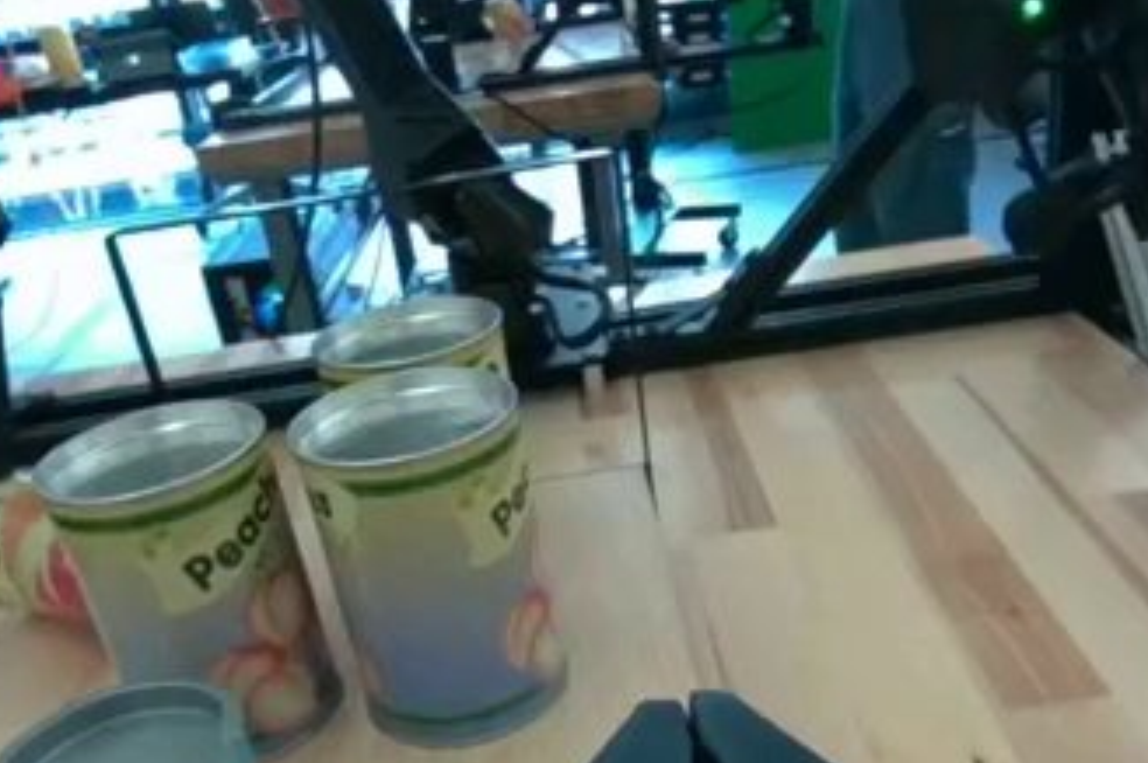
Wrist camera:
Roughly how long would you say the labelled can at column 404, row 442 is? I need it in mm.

around 114 mm

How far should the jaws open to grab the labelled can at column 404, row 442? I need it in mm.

around 59 mm

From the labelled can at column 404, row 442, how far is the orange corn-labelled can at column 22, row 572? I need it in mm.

around 278 mm

